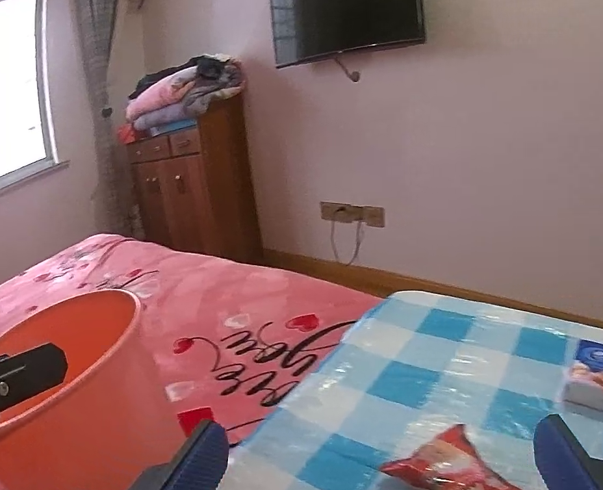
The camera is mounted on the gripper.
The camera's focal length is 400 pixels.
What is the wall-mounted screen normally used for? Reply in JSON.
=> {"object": "wall-mounted screen", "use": "watching shows or videos"}
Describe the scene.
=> This is a bedroom with a pink, heart-patterned bedspread and a wooden cabinet with folded bedding piled on top. A screen is mounted on the wall above a power outlet. In front are a blue and white checked surface with a red packet on it, and an orange container to the left.
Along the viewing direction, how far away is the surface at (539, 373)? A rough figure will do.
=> I'd say 0.3 m.
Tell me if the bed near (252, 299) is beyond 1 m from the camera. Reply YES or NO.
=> NO
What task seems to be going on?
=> Possibly picking up a red packet
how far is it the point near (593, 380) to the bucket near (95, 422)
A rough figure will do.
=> 0.4 m
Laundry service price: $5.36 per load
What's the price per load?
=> $5.36 per load
